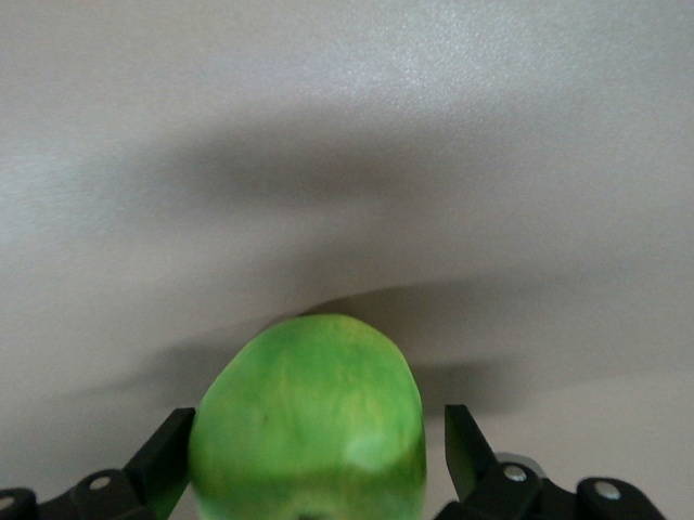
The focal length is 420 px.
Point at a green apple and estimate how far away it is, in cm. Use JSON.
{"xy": [307, 432], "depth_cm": 11.7}
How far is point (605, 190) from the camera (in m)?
0.143
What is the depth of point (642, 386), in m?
0.168
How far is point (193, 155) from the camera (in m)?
0.149
